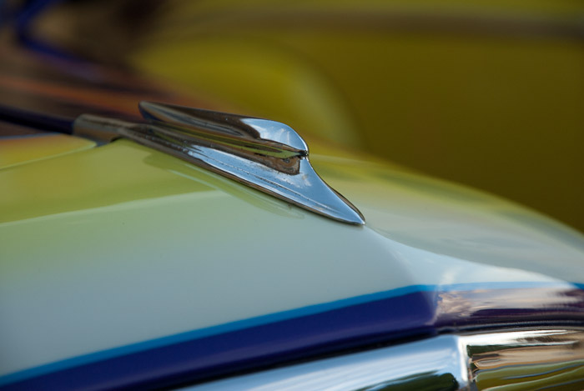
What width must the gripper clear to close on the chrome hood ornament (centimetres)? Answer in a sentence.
The width of the chrome hood ornament is 5.9cm.
